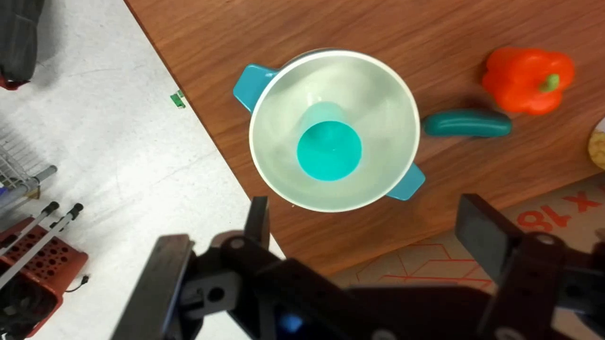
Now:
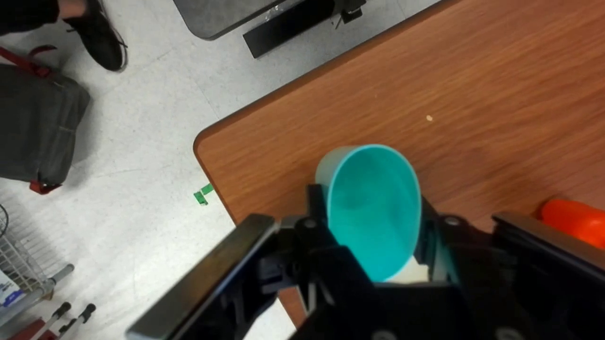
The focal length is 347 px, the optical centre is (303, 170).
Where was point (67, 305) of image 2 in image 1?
[55, 204]
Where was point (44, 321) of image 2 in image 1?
[34, 217]
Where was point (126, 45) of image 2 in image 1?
out of view
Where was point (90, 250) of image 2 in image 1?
[71, 152]
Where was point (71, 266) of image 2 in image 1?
[53, 167]
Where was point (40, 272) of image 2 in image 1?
[23, 173]
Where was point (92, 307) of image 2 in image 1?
[80, 206]
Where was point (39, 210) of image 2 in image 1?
[13, 111]
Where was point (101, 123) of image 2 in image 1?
[65, 15]
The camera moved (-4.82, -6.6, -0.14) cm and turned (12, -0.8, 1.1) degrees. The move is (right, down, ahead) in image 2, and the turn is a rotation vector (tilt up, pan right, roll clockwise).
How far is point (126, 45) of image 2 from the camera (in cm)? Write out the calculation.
Match in image 1: out of view, so can't triangulate
Depth by eye ≈ 99.2 cm
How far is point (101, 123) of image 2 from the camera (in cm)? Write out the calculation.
Match in image 1: (65, 15)
Lens distortion: small
With the camera's turn undone = (65, 15) rotated by (-12, 0.8, -1.1) degrees = (85, 101)
Parallax in y = 101 - 123 = -22 px
Pixels from centre = 101 - 170 = -69 px
Depth = (focal length * move down - pixels from centre * move ahead) / parallax = (347 * (-6.6) - (-69) * (-0.14)) / (-22) = (-2290.2 - 9.66) / (-22) = -2299.86 / (-22) = 104.5 cm
